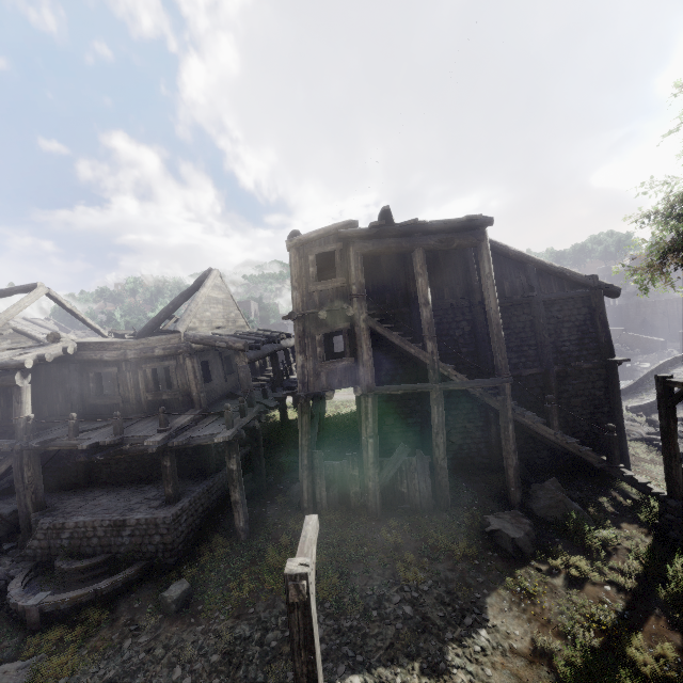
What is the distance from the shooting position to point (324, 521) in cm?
1142

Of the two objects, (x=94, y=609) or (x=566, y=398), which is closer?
(x=94, y=609)

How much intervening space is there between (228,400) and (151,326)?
5.15 meters

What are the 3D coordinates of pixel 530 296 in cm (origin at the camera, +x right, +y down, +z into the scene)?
(748, -179, 1349)

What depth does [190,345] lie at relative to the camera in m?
13.2

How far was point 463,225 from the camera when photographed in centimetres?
1156

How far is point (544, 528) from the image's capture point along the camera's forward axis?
34.4 ft

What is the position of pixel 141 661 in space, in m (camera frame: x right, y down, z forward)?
(-4.47, 7.15, 7.64)

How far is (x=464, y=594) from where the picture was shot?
27.6ft

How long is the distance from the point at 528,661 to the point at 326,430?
11.8 meters

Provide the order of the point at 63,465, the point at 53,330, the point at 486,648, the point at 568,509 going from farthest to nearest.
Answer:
the point at 53,330 → the point at 63,465 → the point at 568,509 → the point at 486,648

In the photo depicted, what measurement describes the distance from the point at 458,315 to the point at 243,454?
437 inches

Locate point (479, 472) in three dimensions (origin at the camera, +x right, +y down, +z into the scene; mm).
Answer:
(5454, 5159, 13477)

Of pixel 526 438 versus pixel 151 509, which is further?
pixel 526 438

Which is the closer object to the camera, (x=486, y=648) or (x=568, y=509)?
(x=486, y=648)

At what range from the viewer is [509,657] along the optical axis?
7117 mm

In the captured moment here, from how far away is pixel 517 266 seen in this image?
13914mm

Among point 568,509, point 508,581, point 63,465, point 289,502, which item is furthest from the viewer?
point 63,465

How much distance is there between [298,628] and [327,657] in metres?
4.98

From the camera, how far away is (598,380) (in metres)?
13.6

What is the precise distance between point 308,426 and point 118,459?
7.93m

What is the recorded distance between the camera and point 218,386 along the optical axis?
50.4 ft

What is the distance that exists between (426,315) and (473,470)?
6763mm
